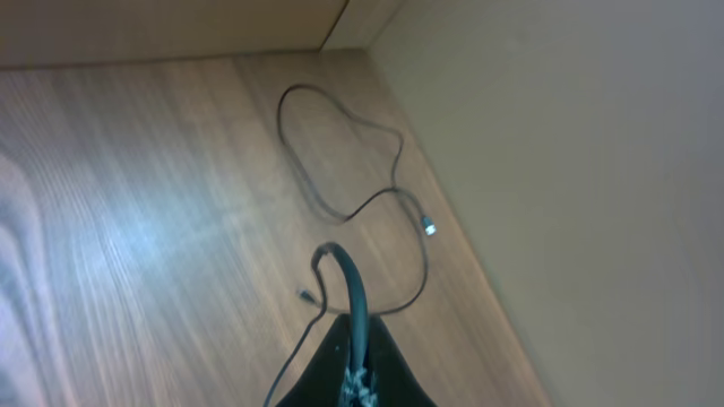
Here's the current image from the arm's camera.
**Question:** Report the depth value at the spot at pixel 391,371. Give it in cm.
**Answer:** Depth: 6.4 centimetres.

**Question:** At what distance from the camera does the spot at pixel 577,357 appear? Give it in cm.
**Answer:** Estimated at 58.3 centimetres.

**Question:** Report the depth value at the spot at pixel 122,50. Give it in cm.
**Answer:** 45.8 centimetres or so.

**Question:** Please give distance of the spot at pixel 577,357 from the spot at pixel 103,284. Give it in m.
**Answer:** Best guess: 0.670 metres.

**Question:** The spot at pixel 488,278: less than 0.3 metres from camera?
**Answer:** no

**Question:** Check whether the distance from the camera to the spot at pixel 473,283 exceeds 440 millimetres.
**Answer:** yes

